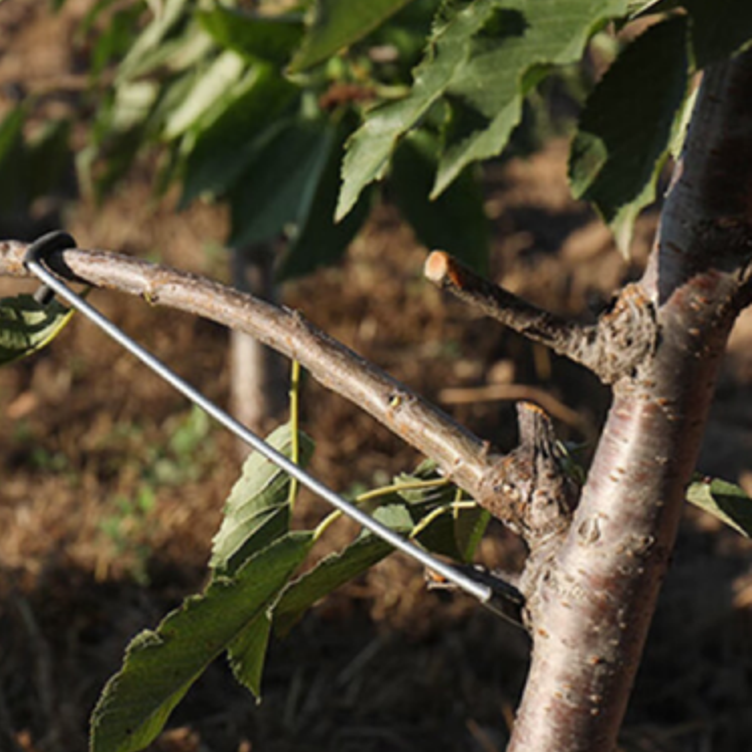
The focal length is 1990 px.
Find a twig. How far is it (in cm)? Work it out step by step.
Pixel: (511, 309)
Opposite edges: (426, 263), (591, 355)
Size in pixels = √((591 - 426)² + (355 - 263)²) = 189 px
Real size ≈ 6.3 cm
Depth = focal length · real size / size in pixels = 1990 · 6.3 / 189 = 66.3 cm
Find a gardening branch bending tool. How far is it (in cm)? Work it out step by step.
Pixel: (436, 565)
Opposite edges: (25, 259), (521, 621)
Size in pixels = √((521 - 25)² + (621 - 259)²) = 614 px
Real size ≈ 21.6 cm
Depth = focal length · real size / size in pixels = 1990 · 21.6 / 614 = 70.0 cm
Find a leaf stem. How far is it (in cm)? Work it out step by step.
Pixel: (295, 426)
Opposite edges: (293, 509), (295, 361)
Size in pixels = √((295 - 293)² + (509 - 361)²) = 148 px
Real size ≈ 5.4 cm
Depth = focal length · real size / size in pixels = 1990 · 5.4 / 148 = 72.6 cm
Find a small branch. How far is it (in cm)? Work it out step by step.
Pixel: (555, 331)
Opposite edges: (424, 271), (652, 351)
Size in pixels = √((652 - 424)² + (351 - 271)²) = 242 px
Real size ≈ 8.0 cm
Depth = focal length · real size / size in pixels = 1990 · 8.0 / 242 = 65.8 cm
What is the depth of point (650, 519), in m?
0.666
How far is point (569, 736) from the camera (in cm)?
68.5
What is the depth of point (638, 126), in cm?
61.7
